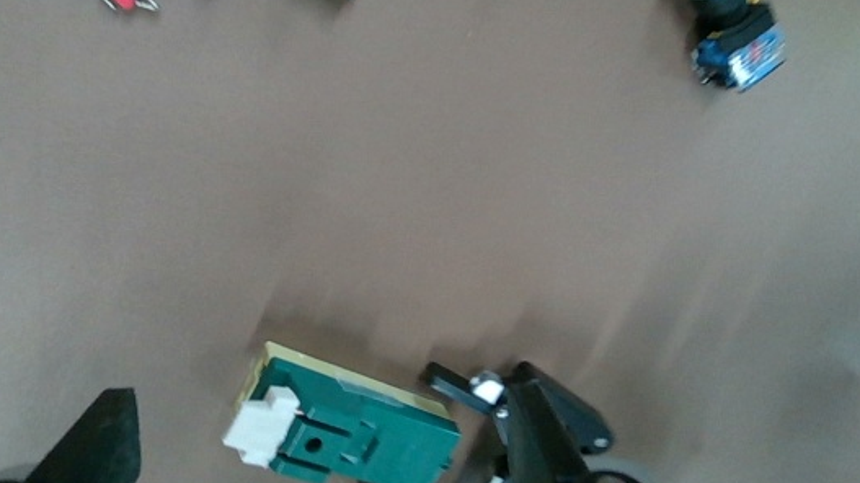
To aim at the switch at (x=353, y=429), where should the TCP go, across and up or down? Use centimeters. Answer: right 0.7 and down 8.6
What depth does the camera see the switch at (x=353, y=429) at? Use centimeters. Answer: 31.1
